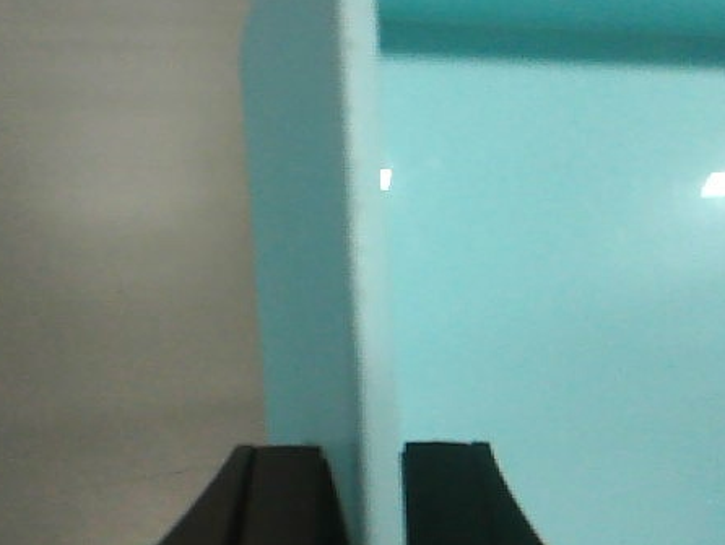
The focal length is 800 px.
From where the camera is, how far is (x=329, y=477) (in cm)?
10.2

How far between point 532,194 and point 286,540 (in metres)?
0.151

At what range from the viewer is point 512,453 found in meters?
0.215

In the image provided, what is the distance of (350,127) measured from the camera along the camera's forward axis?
0.101 m

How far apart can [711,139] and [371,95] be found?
0.164m

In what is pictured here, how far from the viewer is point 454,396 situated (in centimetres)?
21.8

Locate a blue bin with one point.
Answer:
(610, 337)

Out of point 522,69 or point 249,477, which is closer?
point 249,477

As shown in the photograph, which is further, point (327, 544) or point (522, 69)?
point (522, 69)

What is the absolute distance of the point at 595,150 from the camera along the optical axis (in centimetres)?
22.3

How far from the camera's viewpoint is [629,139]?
0.739ft

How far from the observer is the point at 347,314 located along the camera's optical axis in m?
0.105

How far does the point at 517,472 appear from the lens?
214 mm

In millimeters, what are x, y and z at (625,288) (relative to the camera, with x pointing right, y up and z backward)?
(71, -4, -218)

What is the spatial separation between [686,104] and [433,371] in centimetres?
10.6

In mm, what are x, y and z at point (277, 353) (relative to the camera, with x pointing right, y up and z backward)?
(-21, -20, -195)

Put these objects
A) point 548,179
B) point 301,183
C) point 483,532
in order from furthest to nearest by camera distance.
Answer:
point 548,179 > point 301,183 > point 483,532

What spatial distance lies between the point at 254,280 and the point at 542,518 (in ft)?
0.378
